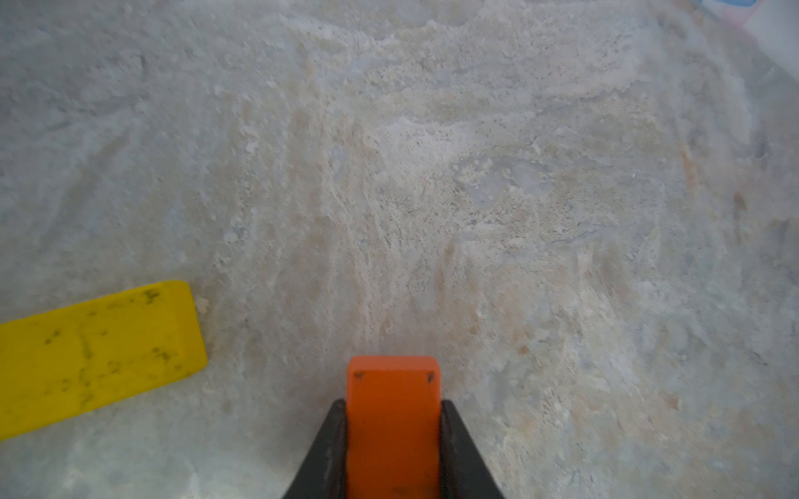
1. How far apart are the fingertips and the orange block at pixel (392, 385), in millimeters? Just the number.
16
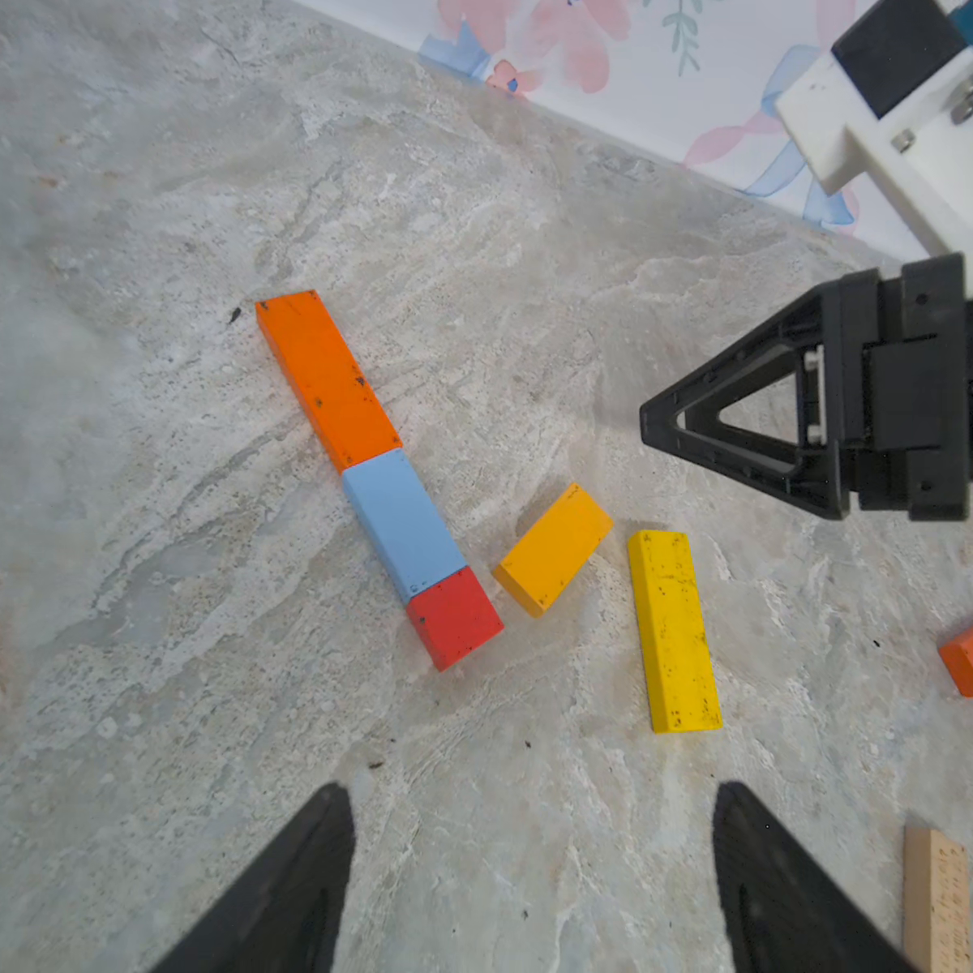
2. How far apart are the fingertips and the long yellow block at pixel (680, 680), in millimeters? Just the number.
172
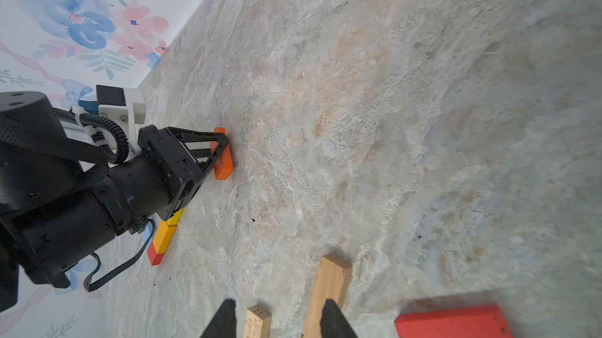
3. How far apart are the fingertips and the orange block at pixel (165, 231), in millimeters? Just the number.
362
